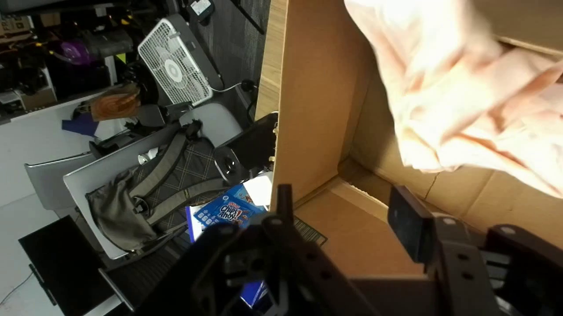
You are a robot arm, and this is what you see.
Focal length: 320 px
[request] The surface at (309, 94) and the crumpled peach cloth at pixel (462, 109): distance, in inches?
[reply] 8.6 inches
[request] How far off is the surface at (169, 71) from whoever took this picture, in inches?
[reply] 83.1 inches
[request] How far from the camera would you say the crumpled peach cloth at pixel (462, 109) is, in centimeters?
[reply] 22.8 centimeters
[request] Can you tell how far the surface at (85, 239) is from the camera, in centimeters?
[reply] 257.5 centimeters
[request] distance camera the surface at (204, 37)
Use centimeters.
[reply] 196.8 centimeters
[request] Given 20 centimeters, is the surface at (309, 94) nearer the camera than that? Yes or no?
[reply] No
